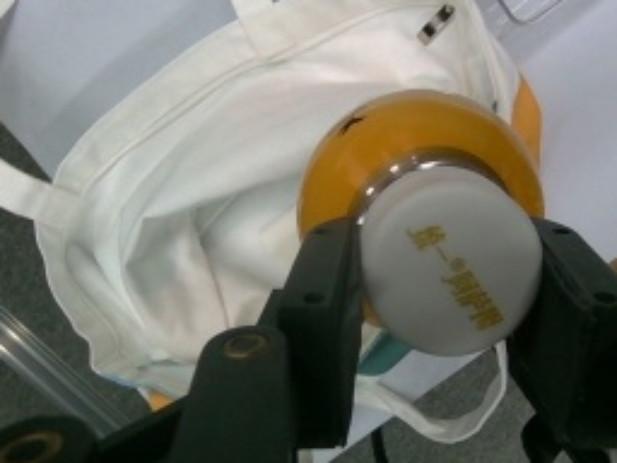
Which lies at the greater depth: the surface at [136, 71] or the surface at [461, 394]? the surface at [461, 394]
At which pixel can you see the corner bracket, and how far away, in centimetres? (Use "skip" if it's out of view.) skip
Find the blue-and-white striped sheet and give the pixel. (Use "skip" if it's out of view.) skip
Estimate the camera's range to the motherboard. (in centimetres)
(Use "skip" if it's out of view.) skip
